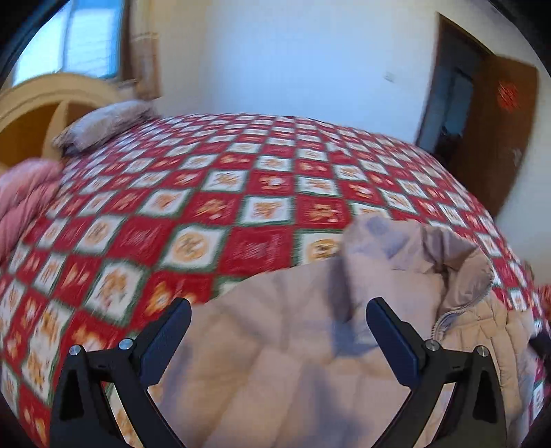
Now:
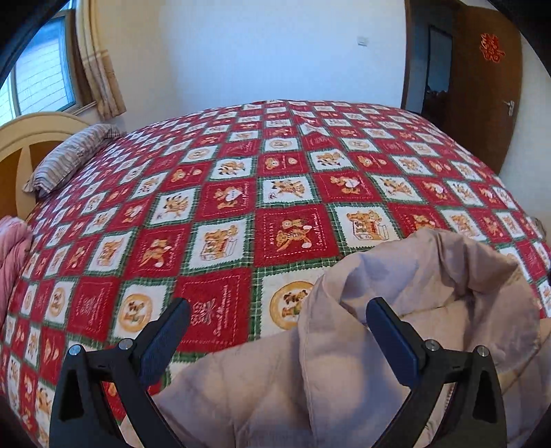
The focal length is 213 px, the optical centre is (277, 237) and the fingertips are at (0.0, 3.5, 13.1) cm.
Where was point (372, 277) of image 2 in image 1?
[374, 233]
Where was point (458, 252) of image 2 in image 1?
[436, 236]
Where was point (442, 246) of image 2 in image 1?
[425, 231]
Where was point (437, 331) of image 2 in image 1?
[419, 289]
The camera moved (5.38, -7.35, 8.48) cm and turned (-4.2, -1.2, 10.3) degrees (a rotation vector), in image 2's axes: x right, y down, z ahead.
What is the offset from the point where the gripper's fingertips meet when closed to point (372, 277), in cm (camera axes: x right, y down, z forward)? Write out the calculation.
Match in image 1: (374, 233)
Lens distortion: too large to triangulate
Estimated depth ~ 13.8 cm
Right of the camera ~ 6.8 cm
Down from the camera ~ 2.8 cm
From the fingertips = (right, down, depth) - fingertips = (6.8, 2.8, 13.8) - (0.0, 3.5, 13.1) = (6.8, -0.7, 0.7) cm
Between the fingers? no
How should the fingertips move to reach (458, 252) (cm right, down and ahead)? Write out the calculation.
Match in image 1: (436, 236)
Lens distortion: too large to triangulate
Estimated depth ~ 15.2 cm
Right of the camera ~ 17.9 cm
Down from the camera ~ 1.4 cm
From the fingertips = (right, down, depth) - fingertips = (17.9, 1.4, 15.2) - (0.0, 3.5, 13.1) = (17.9, -2.1, 2.1) cm
Between the fingers? no
